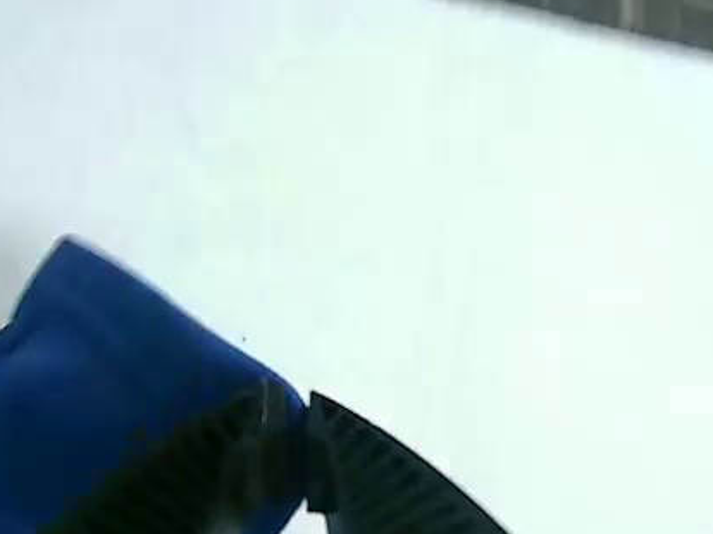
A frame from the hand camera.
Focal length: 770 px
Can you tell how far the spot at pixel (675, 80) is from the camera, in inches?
Maybe 12.6 in.
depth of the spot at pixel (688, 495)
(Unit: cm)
Approximately 24.9 cm.
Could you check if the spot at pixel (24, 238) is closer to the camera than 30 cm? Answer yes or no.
Yes.
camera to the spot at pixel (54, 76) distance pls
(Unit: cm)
Maybe 26.1 cm.
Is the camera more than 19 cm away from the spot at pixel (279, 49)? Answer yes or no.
Yes.
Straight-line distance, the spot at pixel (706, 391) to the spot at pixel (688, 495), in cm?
The distance is about 3.7 cm.
